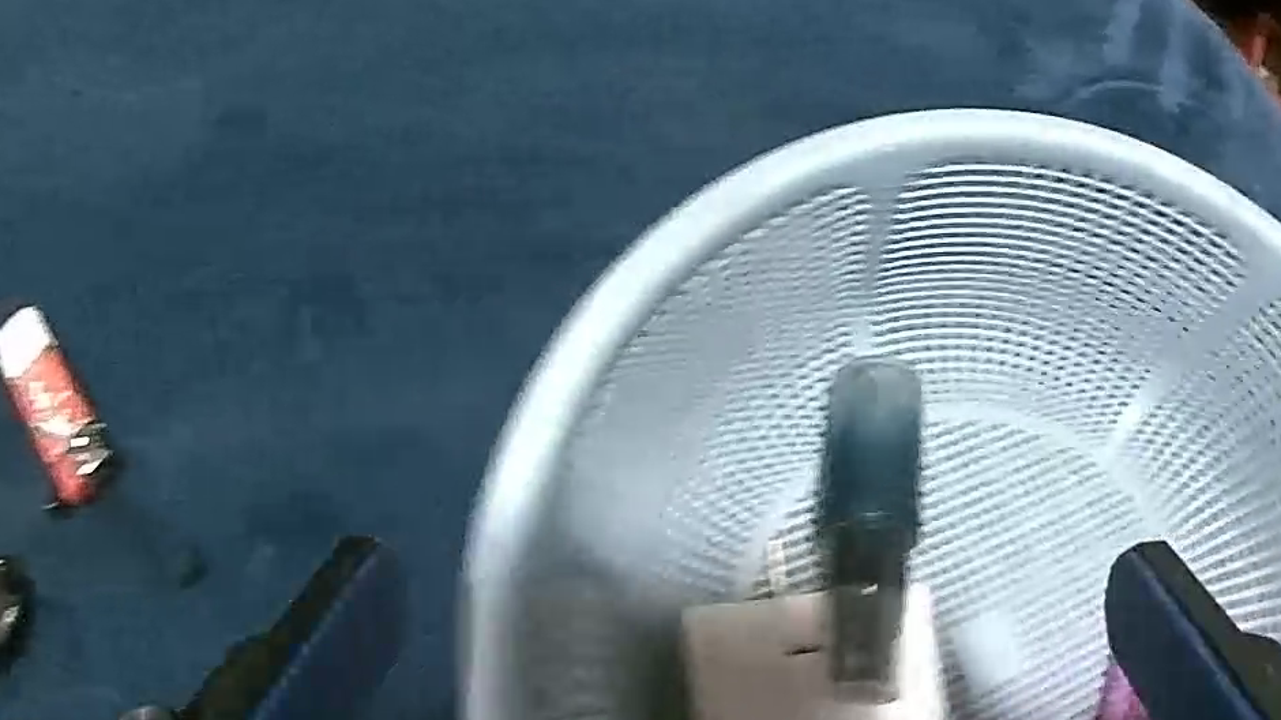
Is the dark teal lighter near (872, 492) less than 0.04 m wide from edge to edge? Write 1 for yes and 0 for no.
1
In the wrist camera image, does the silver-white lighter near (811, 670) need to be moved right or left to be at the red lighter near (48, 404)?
Left.
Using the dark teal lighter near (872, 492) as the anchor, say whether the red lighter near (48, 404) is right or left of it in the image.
Left.
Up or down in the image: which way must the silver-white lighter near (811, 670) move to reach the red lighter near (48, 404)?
Up.
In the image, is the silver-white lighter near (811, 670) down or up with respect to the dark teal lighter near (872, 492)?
Down.
